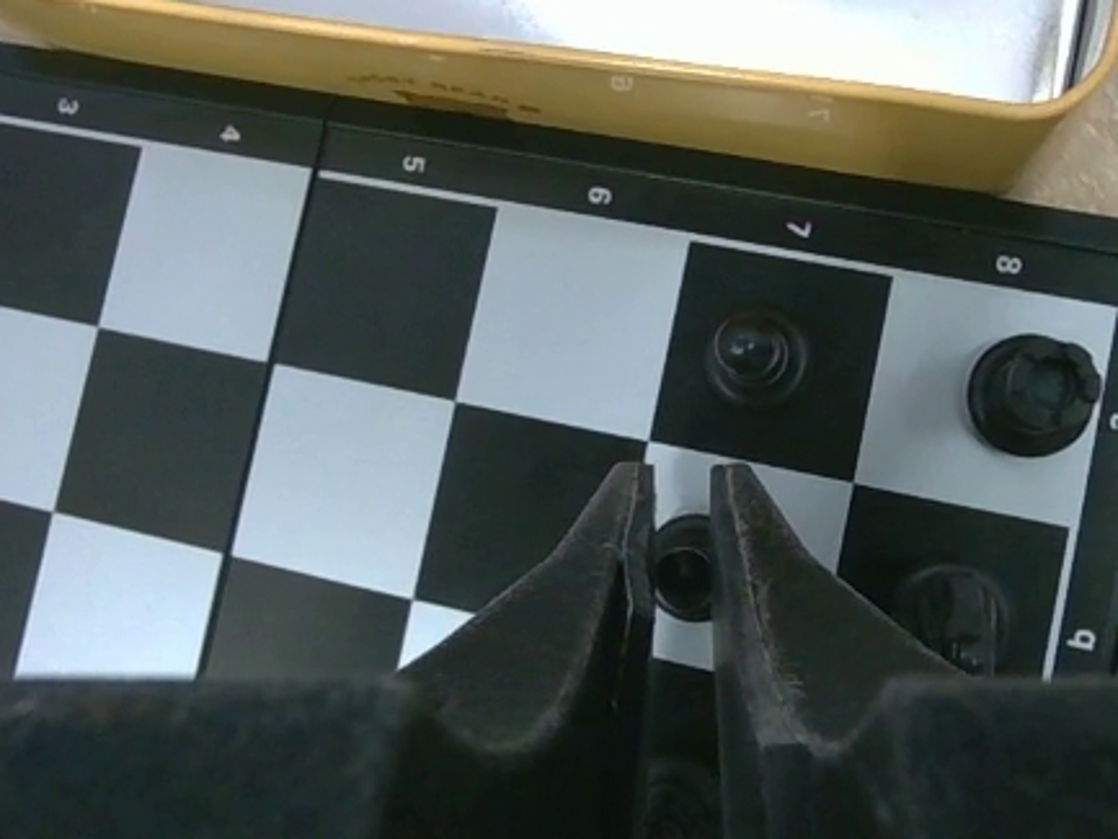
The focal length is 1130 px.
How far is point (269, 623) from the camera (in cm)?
17.7
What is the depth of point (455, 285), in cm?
17.9
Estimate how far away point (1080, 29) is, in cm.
18.1
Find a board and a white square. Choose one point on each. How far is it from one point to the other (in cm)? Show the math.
Board: at (282, 331), depth ≈ 18.2 cm
White square: at (349, 440), depth ≈ 17.8 cm
Offset in the image plane ≈ 2.1 cm
Depth offset = 18.2 - 17.8 = 0.4 cm
Total distance = sqrt(offset in the image plane^2 + depth offset^2) = sqrt(2.1^2 + 0.4^2) = 2.1 cm
